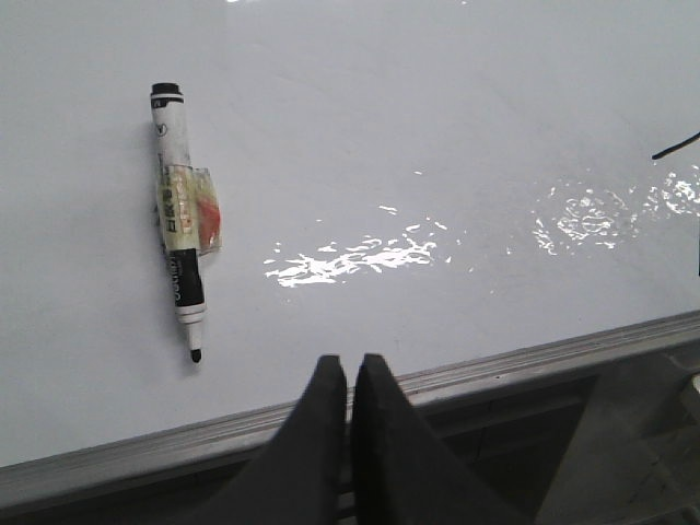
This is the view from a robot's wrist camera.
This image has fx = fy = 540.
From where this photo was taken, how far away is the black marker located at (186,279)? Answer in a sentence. The depth is 25.9cm.
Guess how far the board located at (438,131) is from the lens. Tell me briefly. Depth: 31.2cm.
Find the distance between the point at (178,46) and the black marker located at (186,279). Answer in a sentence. It's about 12.2cm.
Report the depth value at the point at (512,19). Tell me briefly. Somewhere near 32.2cm.
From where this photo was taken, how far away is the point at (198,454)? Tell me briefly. Depth: 28.0cm.
